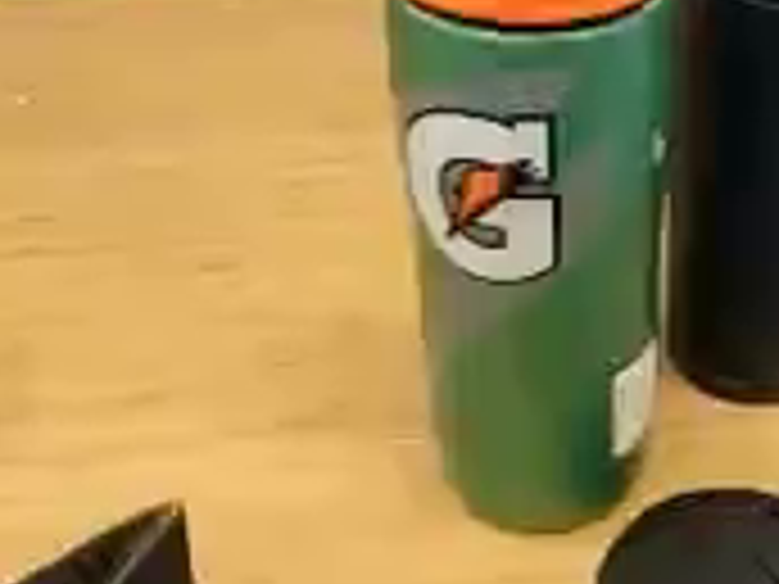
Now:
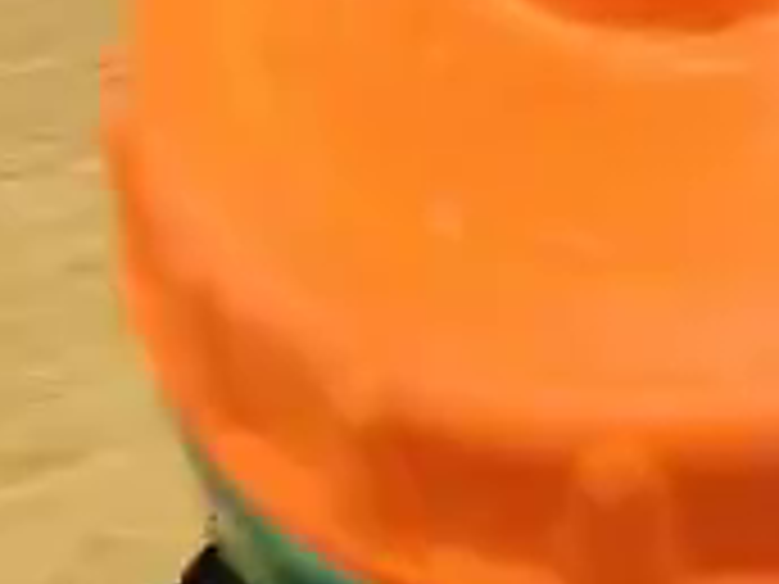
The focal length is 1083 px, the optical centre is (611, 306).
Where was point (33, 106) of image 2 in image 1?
[251, 103]
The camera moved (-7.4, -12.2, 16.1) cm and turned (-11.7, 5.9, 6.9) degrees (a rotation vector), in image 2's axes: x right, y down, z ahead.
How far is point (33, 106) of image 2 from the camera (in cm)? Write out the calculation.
Same point in image 1: (251, 103)
Lens distortion: small
Corrected for the turn = (251, 103) rotated by (11.7, -5.9, -6.9) degrees = (57, -95)
Shift in y = -95 - 106 = -201 px
Pixels from centre = -95 - 306 = -401 px
Depth = (focal length × move down - pixels from centre × move ahead) / shift = (1083 × (-12.2) - (-401) × 16.1) / (-201) = (-13212.6 - (-6456.1)) / (-201) = -6756.5 / (-201) = 33.6 cm
